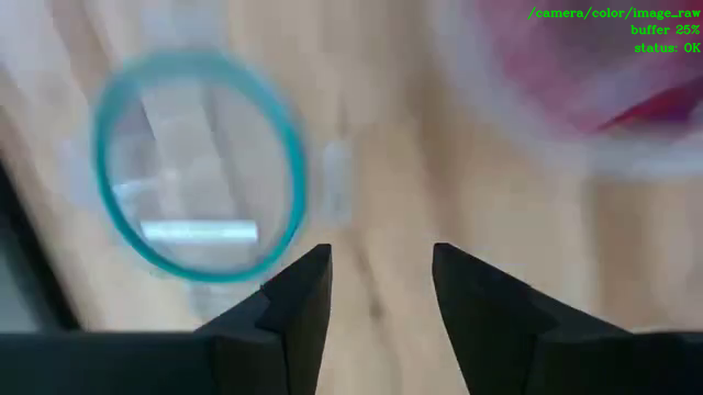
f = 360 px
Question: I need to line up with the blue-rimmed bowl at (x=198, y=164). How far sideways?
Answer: Should be 0.124 m left.

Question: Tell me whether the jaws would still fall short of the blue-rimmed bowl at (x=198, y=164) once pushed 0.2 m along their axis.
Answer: No

